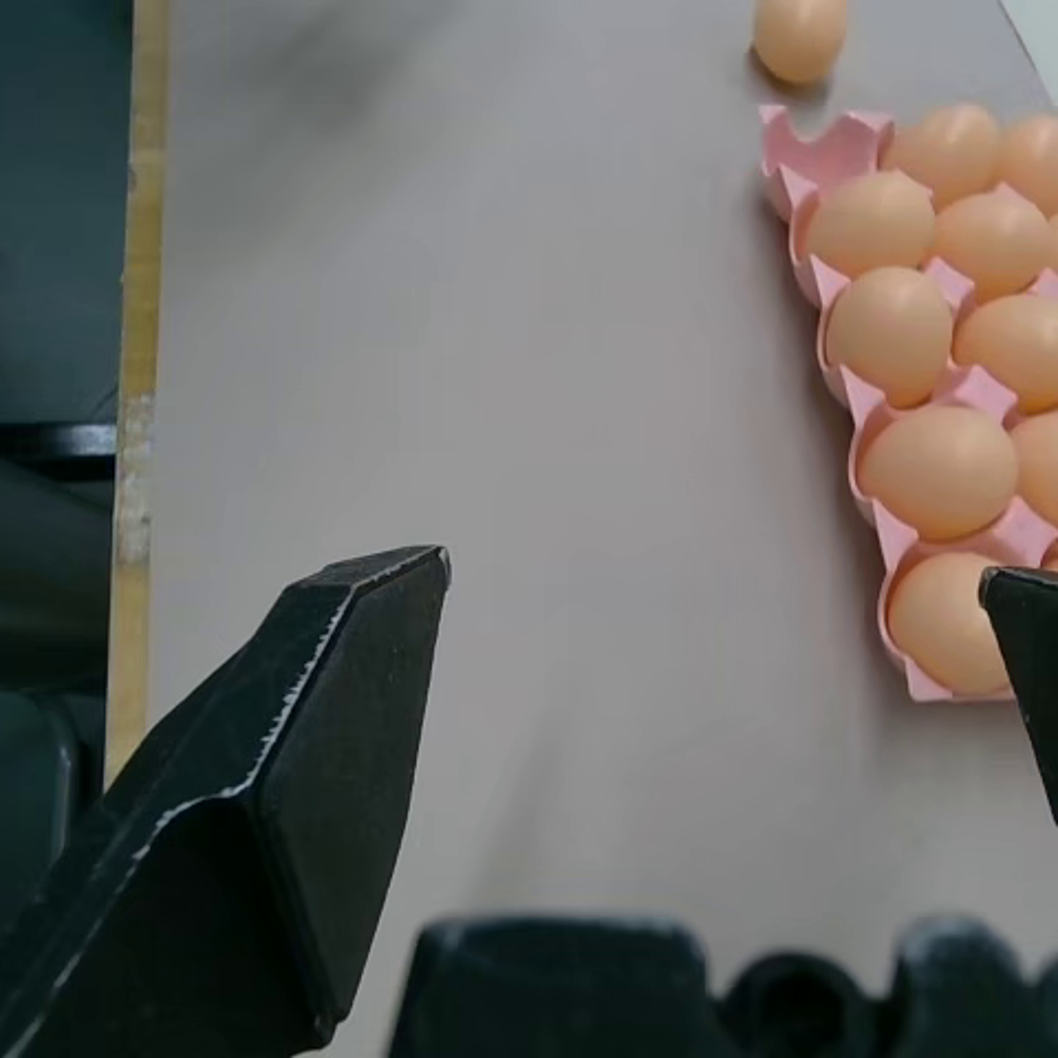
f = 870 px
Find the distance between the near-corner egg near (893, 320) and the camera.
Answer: 0.262m.
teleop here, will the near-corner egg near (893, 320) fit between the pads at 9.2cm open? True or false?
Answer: True.
